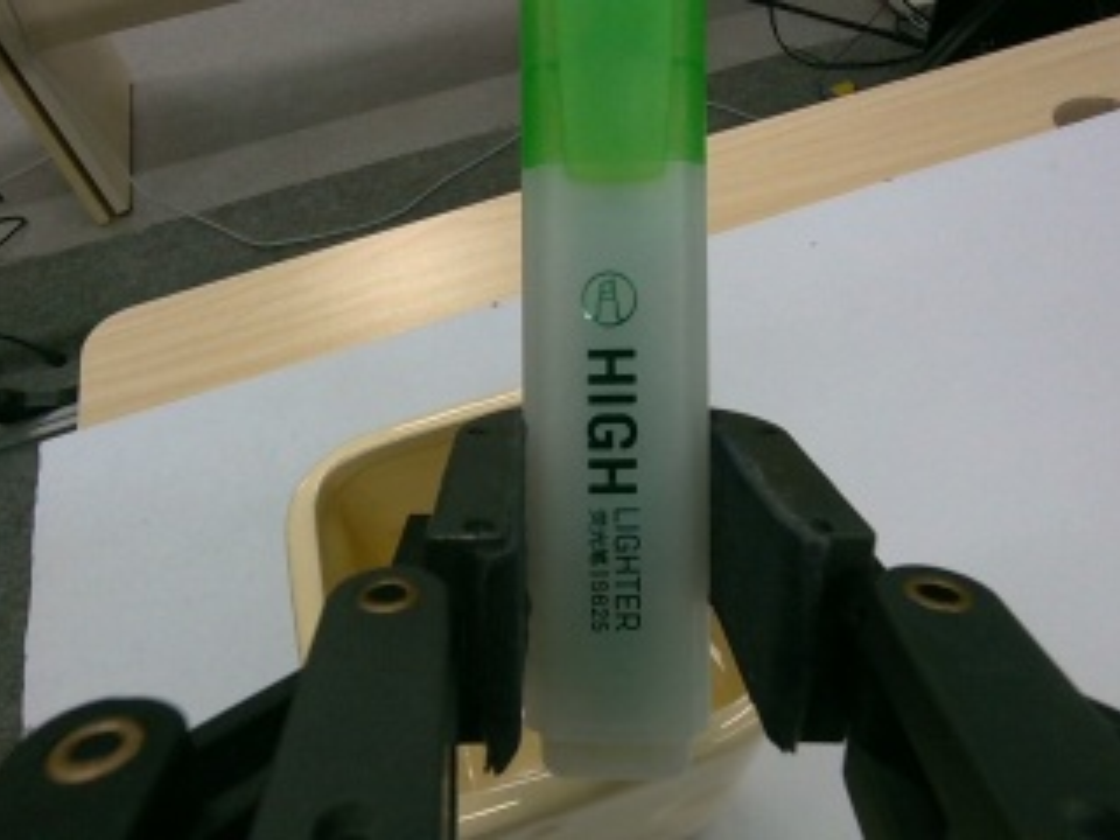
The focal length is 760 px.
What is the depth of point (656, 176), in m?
0.090
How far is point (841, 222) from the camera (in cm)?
35.0
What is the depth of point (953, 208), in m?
0.350
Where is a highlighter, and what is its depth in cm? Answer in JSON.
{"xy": [610, 50], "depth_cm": 8.9}
